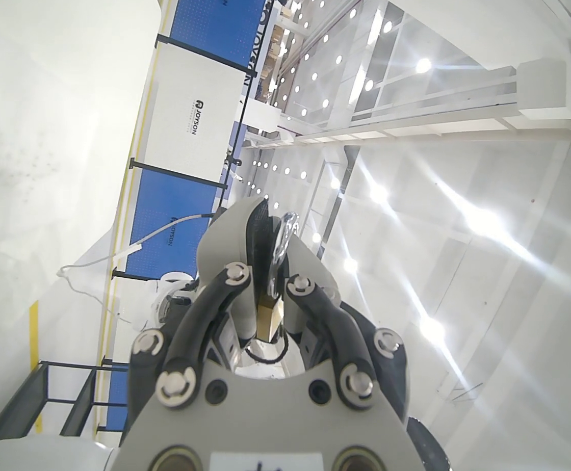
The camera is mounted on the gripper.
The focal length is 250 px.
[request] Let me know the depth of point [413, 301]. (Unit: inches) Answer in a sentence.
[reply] Looking through the camera, point [413, 301] is about 216.6 in away.
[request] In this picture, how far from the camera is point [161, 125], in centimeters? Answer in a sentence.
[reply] From where the picture was taken, point [161, 125] is about 271.2 cm away.
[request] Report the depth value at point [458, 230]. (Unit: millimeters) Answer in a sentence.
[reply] Point [458, 230] is at a depth of 4822 mm.
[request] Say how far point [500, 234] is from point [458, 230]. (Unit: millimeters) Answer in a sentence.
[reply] The 3D distance between point [500, 234] and point [458, 230] comes to 710 mm.
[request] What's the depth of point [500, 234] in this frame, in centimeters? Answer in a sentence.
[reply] Point [500, 234] has a depth from the camera of 421.1 cm.
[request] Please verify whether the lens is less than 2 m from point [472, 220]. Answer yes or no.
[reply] no
